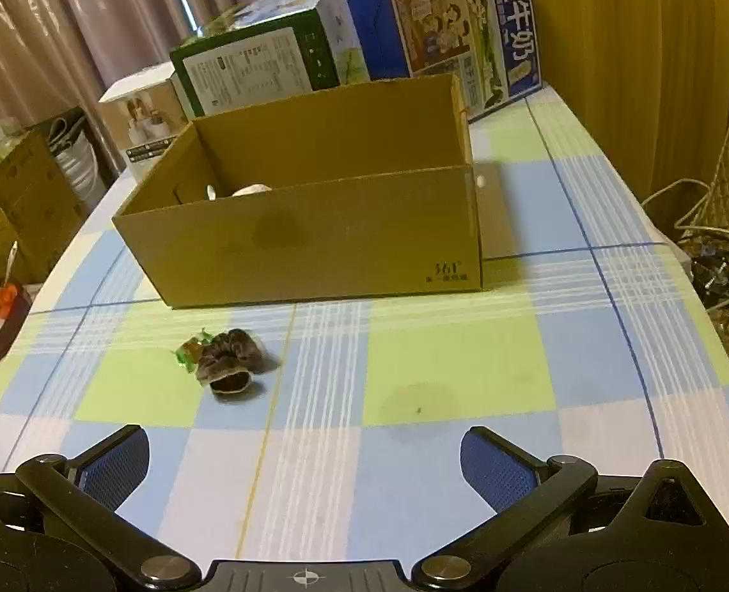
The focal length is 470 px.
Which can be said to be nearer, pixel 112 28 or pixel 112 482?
pixel 112 482

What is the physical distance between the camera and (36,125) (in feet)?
5.082

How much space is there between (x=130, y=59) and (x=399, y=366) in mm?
1663

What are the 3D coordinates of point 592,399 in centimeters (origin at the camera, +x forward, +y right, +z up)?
(32.8, 17.4, -7.5)

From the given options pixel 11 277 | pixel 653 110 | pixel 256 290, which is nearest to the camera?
pixel 256 290

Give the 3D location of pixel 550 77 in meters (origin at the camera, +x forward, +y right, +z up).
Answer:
(0.748, 0.340, 0.387)

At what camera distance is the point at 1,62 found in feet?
4.590

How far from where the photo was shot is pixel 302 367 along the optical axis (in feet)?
1.346

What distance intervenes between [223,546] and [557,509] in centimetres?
29.6

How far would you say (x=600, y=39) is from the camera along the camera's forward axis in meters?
0.689

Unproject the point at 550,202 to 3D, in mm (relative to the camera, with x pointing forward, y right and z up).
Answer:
(505, 211, 105)

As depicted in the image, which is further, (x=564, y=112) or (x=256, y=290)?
(x=564, y=112)

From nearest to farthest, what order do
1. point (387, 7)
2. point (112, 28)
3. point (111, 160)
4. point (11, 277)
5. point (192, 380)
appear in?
point (192, 380)
point (387, 7)
point (11, 277)
point (112, 28)
point (111, 160)

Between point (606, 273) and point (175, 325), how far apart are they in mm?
443

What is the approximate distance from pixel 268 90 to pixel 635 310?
19.35 inches

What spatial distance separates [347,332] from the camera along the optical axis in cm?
43.0

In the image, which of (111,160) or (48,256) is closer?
(48,256)

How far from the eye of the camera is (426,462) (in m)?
0.322

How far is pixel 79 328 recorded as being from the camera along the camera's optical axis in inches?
20.37

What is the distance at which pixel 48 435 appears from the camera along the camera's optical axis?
396 mm

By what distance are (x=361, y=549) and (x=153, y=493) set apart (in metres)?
0.177

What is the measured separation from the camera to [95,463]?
0.279 ft

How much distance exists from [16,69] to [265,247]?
1899mm
